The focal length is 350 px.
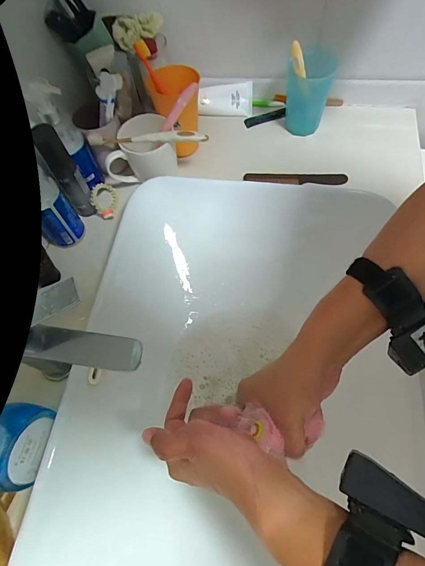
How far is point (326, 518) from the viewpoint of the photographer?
254 millimetres

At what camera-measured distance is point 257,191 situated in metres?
0.517

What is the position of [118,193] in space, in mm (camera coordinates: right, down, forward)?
(-162, -155, 598)

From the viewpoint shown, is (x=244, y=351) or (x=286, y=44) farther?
(x=286, y=44)

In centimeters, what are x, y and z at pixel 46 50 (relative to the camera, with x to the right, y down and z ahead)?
(-26.2, -36.6, 54.3)

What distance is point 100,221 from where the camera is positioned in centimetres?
57.3

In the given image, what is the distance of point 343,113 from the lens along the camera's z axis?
2.183 ft

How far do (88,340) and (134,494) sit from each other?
20.7 centimetres

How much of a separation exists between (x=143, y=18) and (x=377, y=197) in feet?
1.488

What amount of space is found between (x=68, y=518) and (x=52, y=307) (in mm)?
241

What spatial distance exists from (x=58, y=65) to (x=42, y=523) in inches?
25.47

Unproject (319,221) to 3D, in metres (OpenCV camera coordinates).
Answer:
(0.156, -0.089, 0.503)

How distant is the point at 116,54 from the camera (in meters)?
0.536

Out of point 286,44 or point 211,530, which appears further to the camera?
point 286,44

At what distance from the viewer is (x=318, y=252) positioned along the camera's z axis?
0.519 meters

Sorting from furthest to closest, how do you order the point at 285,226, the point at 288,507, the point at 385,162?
the point at 385,162
the point at 285,226
the point at 288,507

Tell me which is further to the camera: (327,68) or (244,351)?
(327,68)

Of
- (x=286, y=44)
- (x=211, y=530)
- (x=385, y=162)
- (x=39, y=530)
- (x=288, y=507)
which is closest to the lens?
(x=288, y=507)

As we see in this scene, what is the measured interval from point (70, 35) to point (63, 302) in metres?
0.427

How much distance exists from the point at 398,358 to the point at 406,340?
1.9 centimetres

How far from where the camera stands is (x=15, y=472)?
1.142 ft

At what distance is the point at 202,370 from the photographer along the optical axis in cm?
50.8

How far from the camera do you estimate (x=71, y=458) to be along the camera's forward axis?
0.417 m
